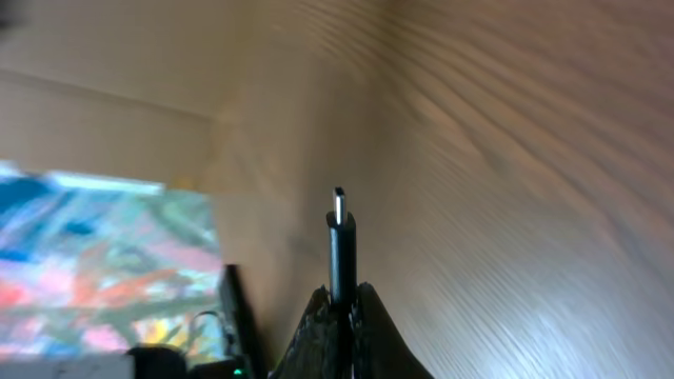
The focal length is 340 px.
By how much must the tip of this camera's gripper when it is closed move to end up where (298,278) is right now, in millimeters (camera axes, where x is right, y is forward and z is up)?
(-43, 320, -75)

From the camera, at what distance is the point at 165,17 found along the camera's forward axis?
67.9 centimetres

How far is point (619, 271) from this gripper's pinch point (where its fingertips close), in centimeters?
14.7

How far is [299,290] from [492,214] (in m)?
0.262

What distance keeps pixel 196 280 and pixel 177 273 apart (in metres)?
0.071

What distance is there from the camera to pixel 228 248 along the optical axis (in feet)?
2.177

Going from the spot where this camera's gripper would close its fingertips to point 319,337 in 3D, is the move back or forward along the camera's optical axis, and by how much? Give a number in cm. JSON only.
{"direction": "back", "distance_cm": 2.3}

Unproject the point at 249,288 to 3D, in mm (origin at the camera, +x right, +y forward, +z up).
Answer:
(-136, 547, -162)

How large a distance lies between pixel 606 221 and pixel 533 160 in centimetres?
4.9

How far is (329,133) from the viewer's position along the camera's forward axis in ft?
1.303

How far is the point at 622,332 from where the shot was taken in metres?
0.154

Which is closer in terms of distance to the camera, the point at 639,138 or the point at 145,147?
the point at 639,138

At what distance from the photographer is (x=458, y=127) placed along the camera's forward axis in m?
0.246

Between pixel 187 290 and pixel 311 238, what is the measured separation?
2.929ft

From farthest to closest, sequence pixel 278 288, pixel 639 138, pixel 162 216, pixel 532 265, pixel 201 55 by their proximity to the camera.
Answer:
pixel 162 216 → pixel 201 55 → pixel 278 288 → pixel 532 265 → pixel 639 138

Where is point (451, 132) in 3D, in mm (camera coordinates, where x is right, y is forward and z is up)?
(86, 251, 41)

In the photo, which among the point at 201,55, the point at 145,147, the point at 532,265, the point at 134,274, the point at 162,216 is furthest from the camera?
the point at 134,274

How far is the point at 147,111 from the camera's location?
76.7 cm

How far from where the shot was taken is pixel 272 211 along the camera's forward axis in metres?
0.509

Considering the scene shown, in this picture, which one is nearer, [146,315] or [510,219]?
[510,219]

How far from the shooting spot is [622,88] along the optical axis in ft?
0.543

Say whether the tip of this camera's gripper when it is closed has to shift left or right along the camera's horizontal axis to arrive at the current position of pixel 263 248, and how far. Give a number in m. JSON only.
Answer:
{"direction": "left", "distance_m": 0.106}

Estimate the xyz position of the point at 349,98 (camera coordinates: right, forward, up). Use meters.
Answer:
(0.017, 0.372, 0.097)

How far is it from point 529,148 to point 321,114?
0.262m

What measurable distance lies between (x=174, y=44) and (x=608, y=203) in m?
0.783

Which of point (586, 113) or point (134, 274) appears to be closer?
point (586, 113)

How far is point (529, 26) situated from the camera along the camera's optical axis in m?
0.210
